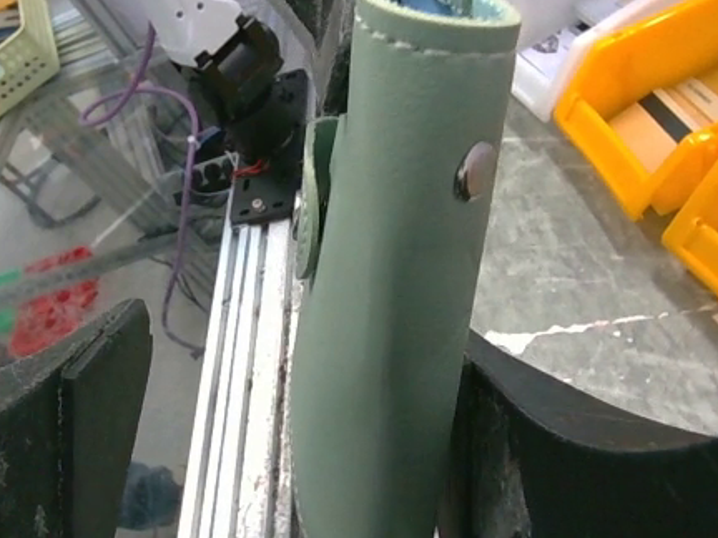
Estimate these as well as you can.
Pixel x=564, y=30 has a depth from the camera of 60.2 cm.
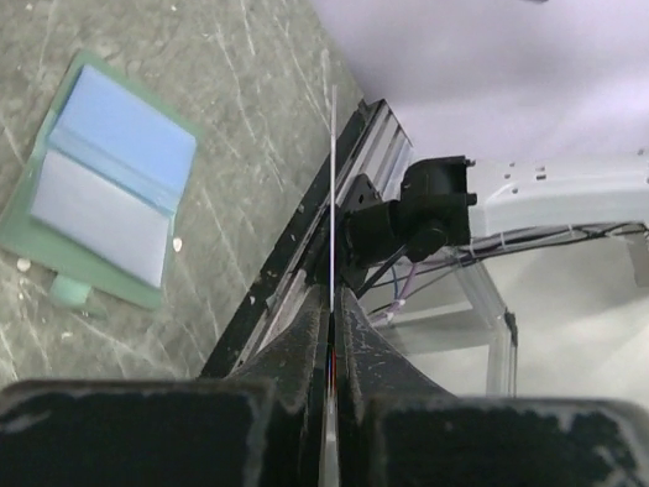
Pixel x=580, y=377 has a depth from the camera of 118.4 cm.
